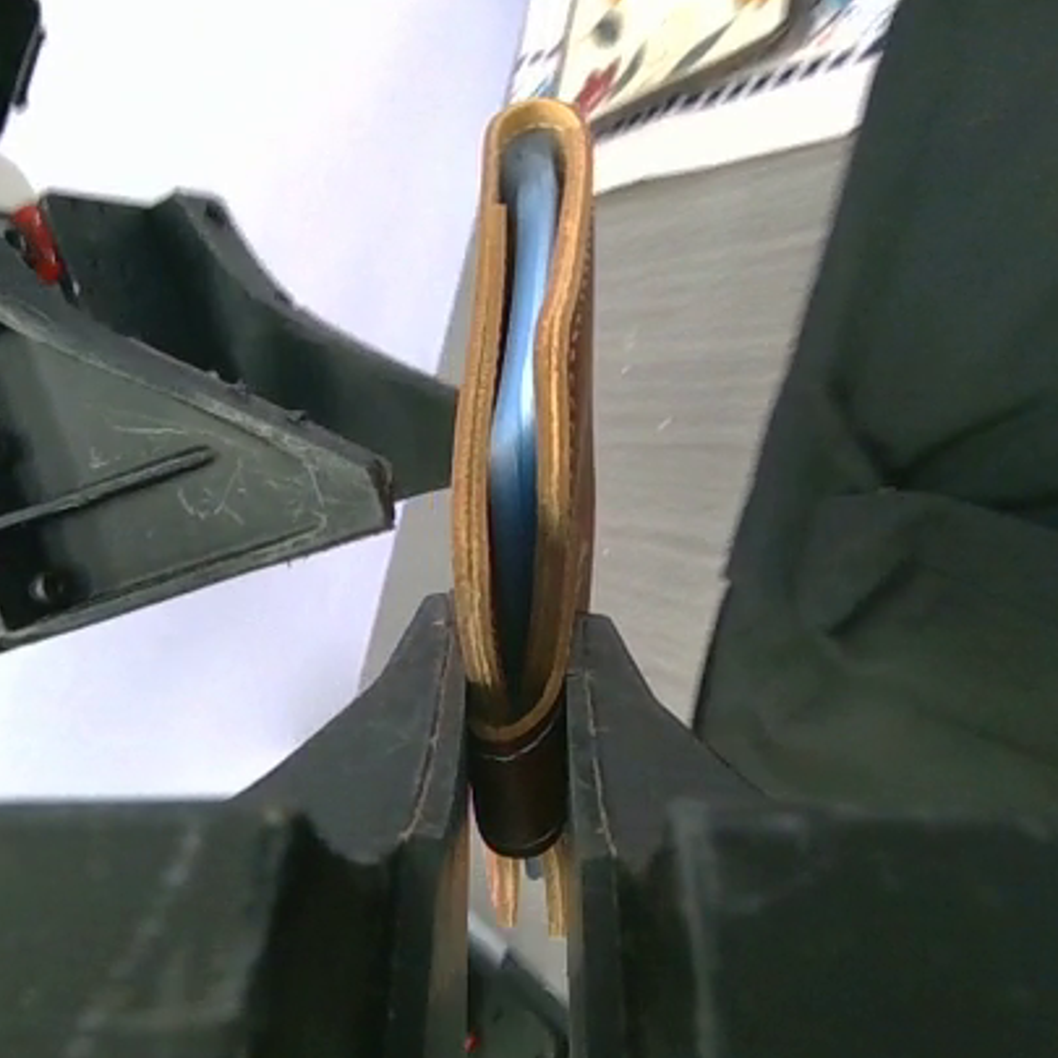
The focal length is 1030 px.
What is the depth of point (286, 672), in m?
0.80
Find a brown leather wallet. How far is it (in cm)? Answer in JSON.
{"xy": [518, 756], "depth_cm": 11.5}
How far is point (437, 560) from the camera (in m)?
0.71
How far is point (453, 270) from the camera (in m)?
0.83
